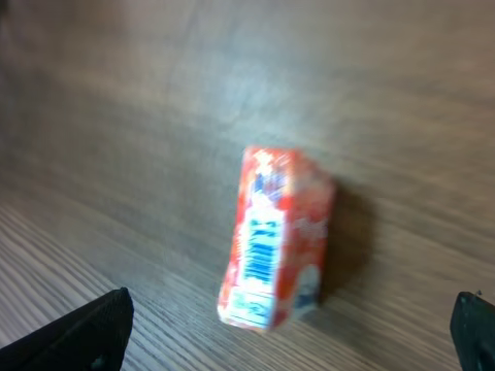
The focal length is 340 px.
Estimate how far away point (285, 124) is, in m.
0.20
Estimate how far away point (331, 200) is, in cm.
17.7
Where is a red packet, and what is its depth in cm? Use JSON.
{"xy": [270, 284], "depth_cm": 12.9}
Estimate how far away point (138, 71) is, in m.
0.25
